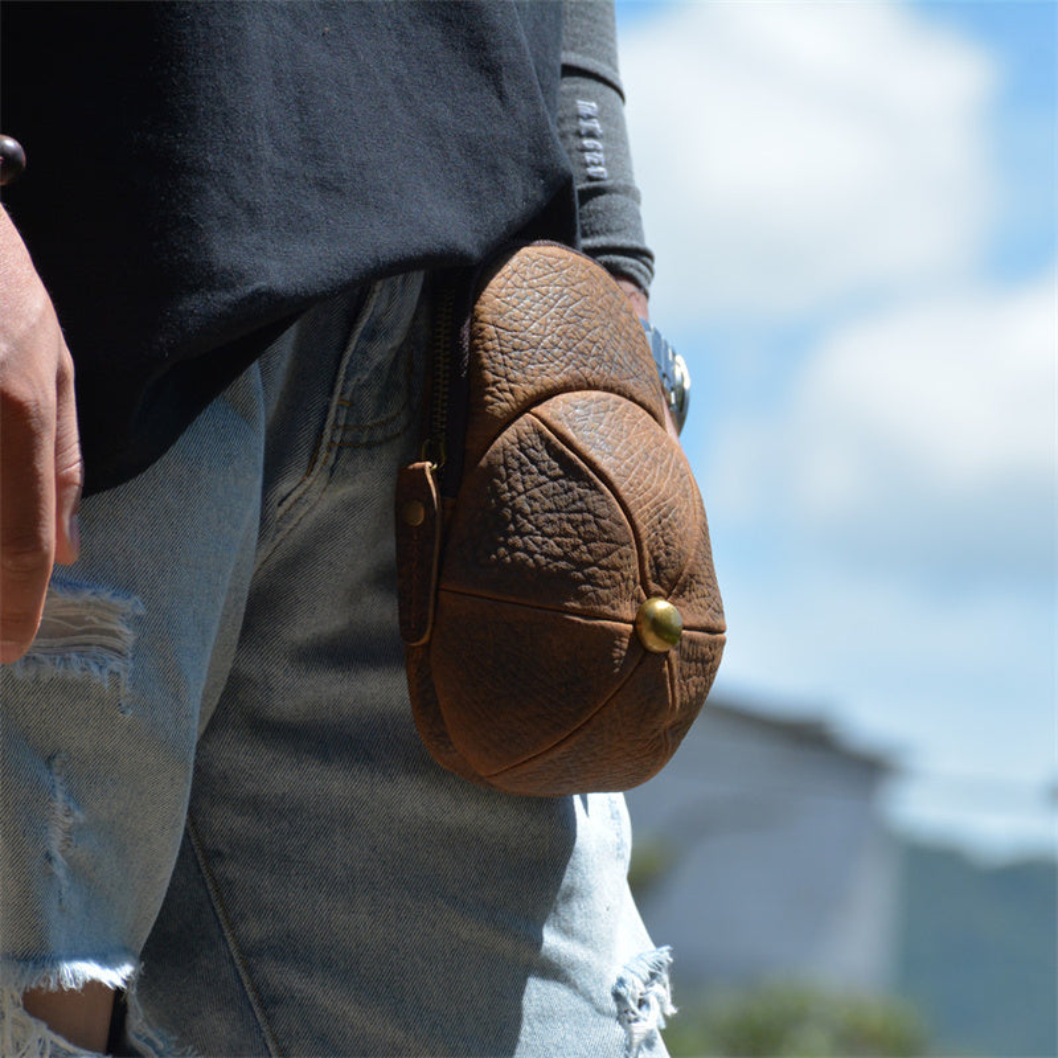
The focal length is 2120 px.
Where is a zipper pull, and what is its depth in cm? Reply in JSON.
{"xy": [417, 550], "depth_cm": 69.7}
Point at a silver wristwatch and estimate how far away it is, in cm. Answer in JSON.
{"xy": [671, 374], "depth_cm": 79.8}
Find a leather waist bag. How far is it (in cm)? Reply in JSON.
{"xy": [552, 541], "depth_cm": 68.6}
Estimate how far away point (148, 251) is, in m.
0.62
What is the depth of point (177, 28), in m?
0.62
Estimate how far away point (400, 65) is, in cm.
68.6
